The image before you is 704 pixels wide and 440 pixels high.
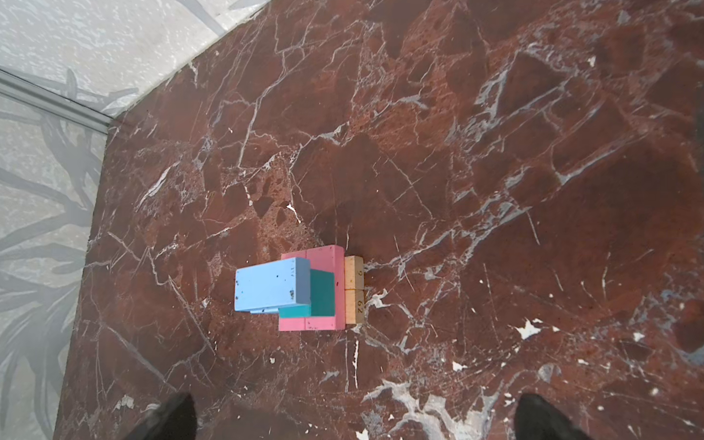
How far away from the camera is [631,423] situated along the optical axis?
6.65 inches

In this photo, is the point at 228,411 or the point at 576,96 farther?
the point at 228,411

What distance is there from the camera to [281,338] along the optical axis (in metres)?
0.307

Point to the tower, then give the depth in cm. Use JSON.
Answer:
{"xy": [295, 288], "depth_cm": 21.2}

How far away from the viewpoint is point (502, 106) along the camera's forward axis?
0.785 ft

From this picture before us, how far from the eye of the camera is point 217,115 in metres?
0.450

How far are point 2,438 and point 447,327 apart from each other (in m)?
0.755

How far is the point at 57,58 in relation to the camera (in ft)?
1.850

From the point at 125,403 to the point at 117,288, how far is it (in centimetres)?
16.1

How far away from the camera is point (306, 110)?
0.353 meters

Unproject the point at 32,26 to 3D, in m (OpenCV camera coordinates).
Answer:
(-0.491, -0.279, 0.506)

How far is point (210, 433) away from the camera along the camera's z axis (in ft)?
1.090

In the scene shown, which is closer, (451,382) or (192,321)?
(451,382)

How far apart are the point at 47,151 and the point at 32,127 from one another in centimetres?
4.6

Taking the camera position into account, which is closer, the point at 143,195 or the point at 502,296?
the point at 502,296

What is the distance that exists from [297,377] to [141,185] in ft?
1.369

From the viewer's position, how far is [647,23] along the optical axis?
7.93 inches

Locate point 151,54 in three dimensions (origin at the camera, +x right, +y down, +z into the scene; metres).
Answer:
(-0.342, -0.264, 0.564)
